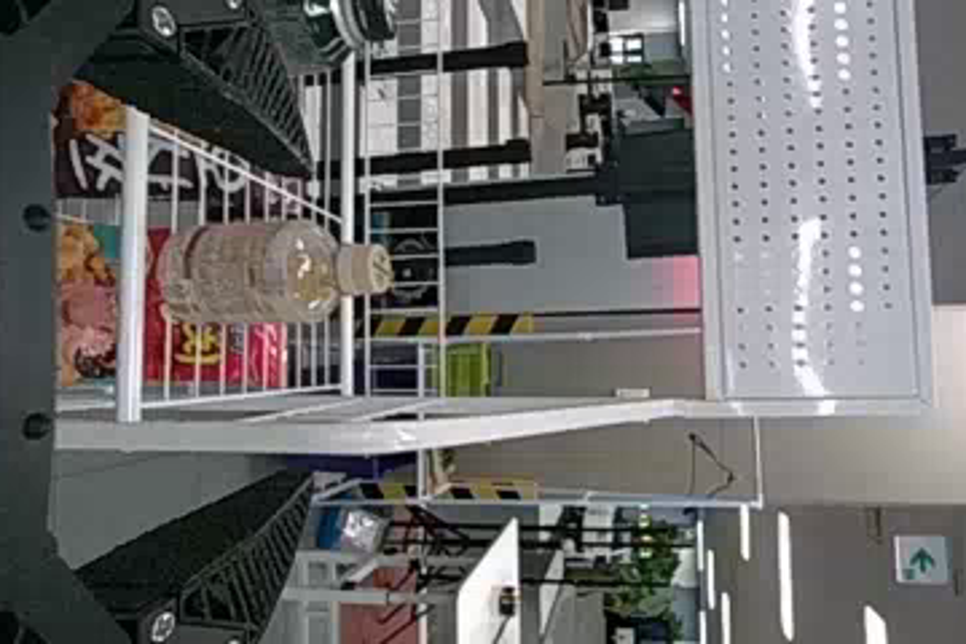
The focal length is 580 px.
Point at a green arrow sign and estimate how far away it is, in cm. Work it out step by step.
Position in the image: (924, 559)
Edge pixels: (923, 535), (923, 583)
Apparent size = 583 - 535 = 48 px
True size ≈ 21.6 cm
Depth = focal length * true size / apparent size = 580 * 21.6 / 48 = 261.0 cm
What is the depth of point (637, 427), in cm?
213.4
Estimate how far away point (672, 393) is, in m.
2.122
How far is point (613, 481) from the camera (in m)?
2.127
